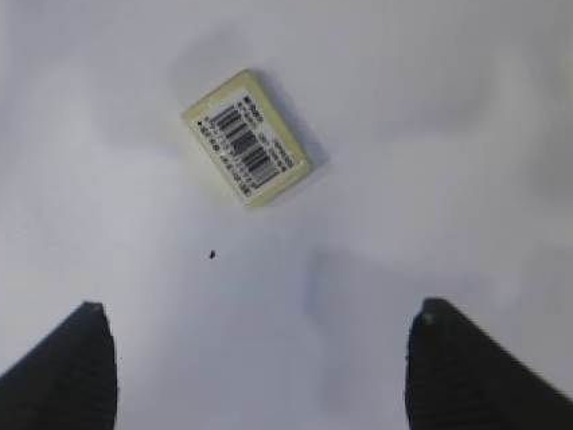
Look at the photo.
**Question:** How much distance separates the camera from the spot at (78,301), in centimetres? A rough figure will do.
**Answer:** 19

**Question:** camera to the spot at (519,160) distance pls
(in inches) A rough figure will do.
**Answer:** 8

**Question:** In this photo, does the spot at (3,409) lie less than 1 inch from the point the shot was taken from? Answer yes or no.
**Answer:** No

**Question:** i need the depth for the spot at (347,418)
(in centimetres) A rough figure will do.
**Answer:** 21

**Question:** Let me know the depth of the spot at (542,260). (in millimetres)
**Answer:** 199

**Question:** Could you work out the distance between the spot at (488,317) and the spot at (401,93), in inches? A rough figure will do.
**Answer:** 3

